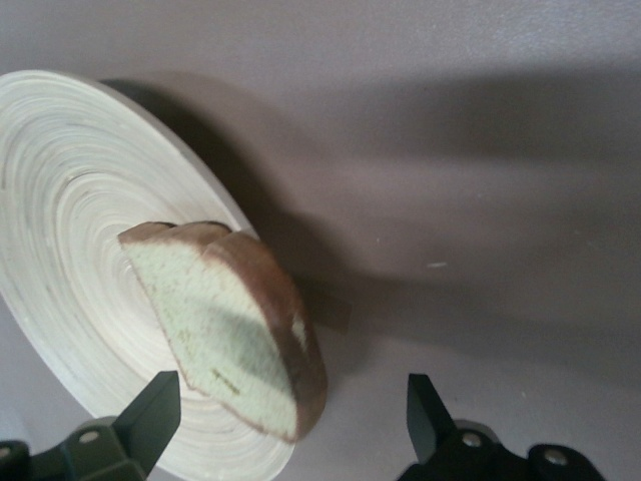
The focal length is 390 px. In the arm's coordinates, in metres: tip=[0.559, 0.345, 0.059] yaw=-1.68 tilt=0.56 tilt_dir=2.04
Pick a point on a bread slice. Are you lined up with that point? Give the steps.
Bread slice: at (227, 306)
Going straight down, the gripper lands at: (297, 383)
Error right in the picture ~ -0.034 m
Error up in the picture ~ 0.028 m
Picture right, in the arm's axes = (cos(yaw), sin(yaw)) = (cos(-1.68), sin(-1.68)) = (-0.109, -0.994)
Picture up, in the arm's axes = (-sin(yaw), cos(yaw)) = (0.994, -0.109)
Move = error right * picture right + error up * picture up = -0.034 * (-0.109, -0.994) + 0.028 * (0.994, -0.109) = (0.032, 0.031) m
Goal = tip + move = (0.559, 0.345) + (0.032, 0.031) = (0.591, 0.376) m
Distance to move = sqrt(0.032**2 + 0.031**2) = 0.045 m
Lined up (within 0.02 m)? 0.045 >= 0.02, so no
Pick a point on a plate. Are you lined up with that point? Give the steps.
Plate: at (92, 167)
Going straight down, the gripper lands at: (297, 383)
Error right in the picture ~ -0.167 m
Error up in the picture ~ 0.069 m
Picture right, in the arm's axes = (cos(yaw), sin(yaw)) = (cos(-1.68), sin(-1.68)) = (-0.109, -0.994)
Picture up, in the arm's axes = (-sin(yaw), cos(yaw)) = (0.994, -0.109)
Move = error right * picture right + error up * picture up = -0.167 * (-0.109, -0.994) + 0.069 * (0.994, -0.109) = (0.087, 0.158) m
Goal = tip + move = (0.559, 0.345) + (0.087, 0.158) = (0.646, 0.503) m
Distance to move = sqrt(0.087**2 + 0.158**2) = 0.180 m
Lined up (within 0.02 m)? 0.180 >= 0.02, so no
